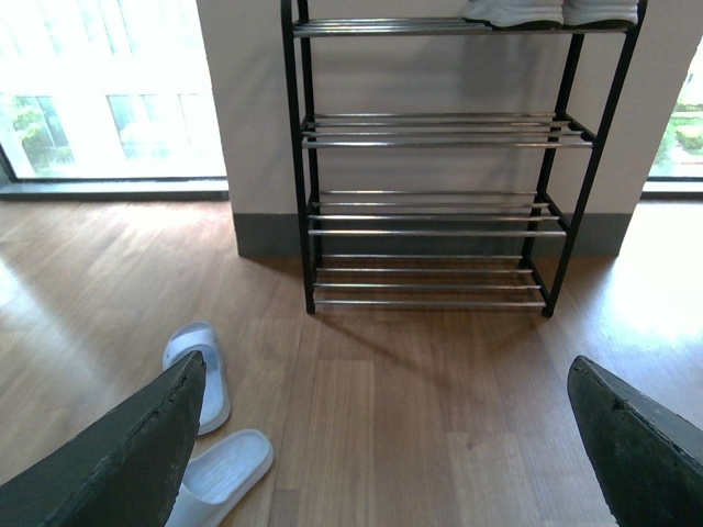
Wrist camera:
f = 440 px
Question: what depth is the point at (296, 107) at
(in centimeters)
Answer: ~65.2 cm

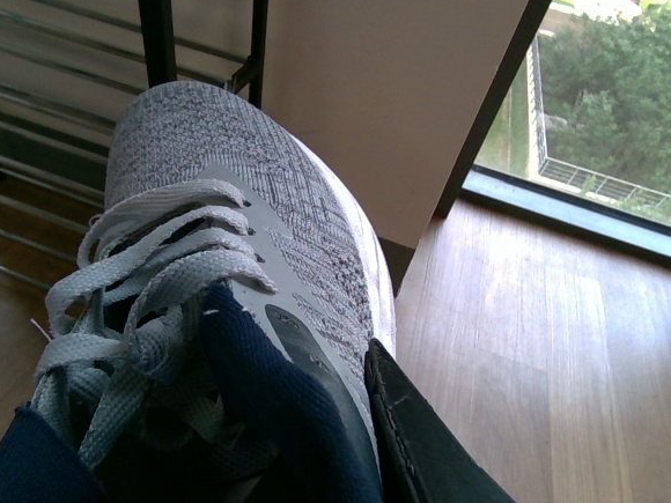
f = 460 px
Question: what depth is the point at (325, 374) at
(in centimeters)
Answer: ~7.7 cm

